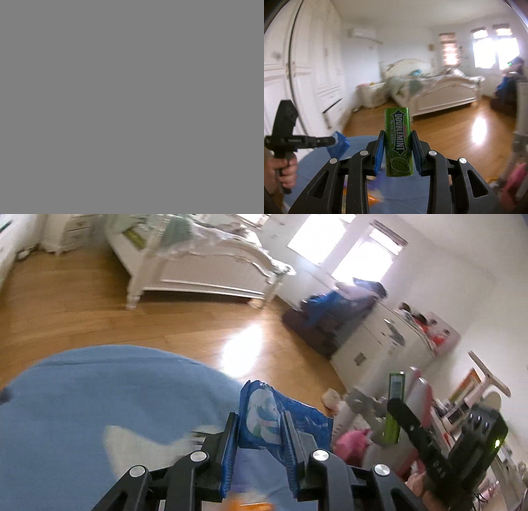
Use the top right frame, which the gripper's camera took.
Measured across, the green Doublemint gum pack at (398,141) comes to 2.7 cm.
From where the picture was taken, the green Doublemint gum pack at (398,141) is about 10.6 cm away.
